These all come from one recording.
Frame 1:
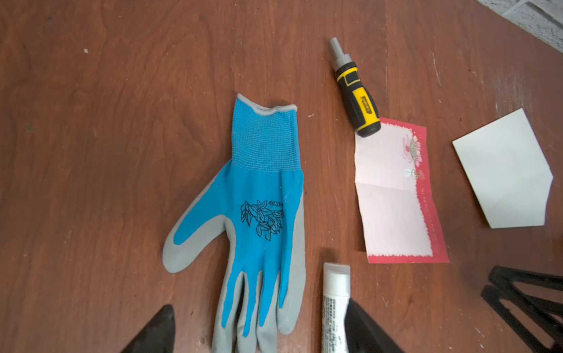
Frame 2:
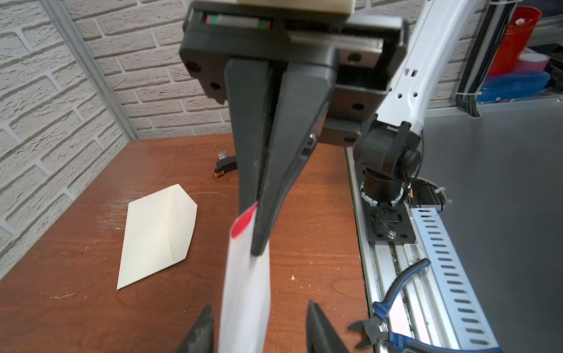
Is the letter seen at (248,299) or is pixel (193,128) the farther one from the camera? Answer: Pixel (193,128)
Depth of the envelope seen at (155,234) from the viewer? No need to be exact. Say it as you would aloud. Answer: Eighteen inches
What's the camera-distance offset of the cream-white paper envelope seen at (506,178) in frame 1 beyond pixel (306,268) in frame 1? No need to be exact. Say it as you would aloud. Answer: Seven inches
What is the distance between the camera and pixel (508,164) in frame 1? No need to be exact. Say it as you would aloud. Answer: Sixteen inches
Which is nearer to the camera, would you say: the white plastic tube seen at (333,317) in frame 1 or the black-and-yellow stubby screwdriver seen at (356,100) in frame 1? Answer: The white plastic tube
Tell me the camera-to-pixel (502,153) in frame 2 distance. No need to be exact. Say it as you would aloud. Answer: Twenty inches
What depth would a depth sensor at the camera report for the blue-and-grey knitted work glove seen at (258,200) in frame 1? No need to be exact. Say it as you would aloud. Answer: Eight inches
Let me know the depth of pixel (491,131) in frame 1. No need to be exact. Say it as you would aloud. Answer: Sixteen inches
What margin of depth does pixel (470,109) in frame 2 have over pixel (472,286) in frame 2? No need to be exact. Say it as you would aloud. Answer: Ten inches
